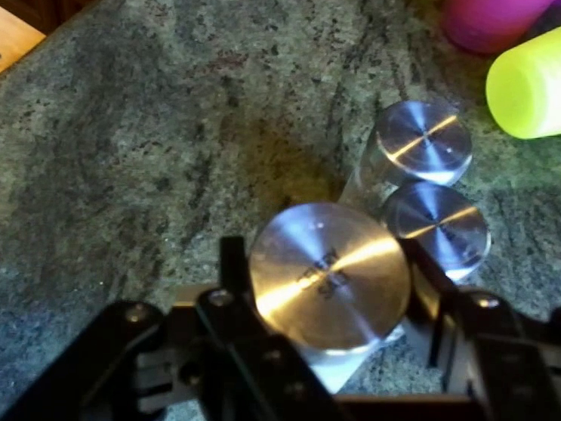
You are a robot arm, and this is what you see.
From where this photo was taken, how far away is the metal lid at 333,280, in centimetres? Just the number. 14.5
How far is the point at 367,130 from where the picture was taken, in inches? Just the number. 14.7
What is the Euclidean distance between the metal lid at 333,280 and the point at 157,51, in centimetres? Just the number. 28.5
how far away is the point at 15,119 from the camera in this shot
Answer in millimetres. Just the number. 330
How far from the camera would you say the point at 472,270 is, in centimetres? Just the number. 22.4
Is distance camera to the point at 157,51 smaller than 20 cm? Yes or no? no
